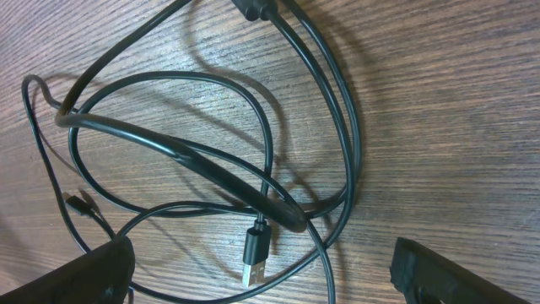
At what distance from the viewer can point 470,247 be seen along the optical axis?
103mm

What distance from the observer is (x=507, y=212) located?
9.5cm

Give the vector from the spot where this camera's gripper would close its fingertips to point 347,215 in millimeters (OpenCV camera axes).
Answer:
(33, -8, 19)

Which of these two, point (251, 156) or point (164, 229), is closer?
point (251, 156)

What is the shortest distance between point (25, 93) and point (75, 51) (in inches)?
2.76

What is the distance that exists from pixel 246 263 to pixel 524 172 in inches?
4.48

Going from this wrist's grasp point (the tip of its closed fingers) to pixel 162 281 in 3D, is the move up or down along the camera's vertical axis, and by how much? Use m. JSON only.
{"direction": "down", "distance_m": 0.060}

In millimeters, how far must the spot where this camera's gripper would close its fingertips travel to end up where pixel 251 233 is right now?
34

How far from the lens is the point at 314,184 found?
123mm

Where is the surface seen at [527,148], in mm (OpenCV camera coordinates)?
(83, -1, 87)

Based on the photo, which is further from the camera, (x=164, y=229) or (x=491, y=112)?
(x=164, y=229)

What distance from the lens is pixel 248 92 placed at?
0.120 metres

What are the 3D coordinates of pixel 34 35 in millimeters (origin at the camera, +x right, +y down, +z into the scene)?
(-150, -75, 174)

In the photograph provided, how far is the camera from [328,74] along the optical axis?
0.349ft

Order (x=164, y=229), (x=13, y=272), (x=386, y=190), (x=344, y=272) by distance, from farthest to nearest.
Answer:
(x=13, y=272) > (x=164, y=229) > (x=344, y=272) > (x=386, y=190)

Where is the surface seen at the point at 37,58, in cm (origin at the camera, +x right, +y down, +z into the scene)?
(-15.3, -6.2, 18.0)

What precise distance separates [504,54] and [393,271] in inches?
3.09

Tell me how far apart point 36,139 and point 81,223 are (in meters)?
0.073

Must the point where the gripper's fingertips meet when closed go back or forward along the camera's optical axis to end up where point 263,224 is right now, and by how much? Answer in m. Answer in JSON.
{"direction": "forward", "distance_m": 0.037}

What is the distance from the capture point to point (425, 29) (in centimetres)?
8.9

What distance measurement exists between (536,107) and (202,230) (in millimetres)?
157

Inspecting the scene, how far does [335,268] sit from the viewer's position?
13.2cm

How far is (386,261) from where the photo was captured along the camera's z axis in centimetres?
11.9

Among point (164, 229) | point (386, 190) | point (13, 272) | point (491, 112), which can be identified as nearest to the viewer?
point (491, 112)

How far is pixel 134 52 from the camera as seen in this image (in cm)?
14.3

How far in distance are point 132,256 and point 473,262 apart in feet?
0.416

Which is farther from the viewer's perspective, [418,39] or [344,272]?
[344,272]
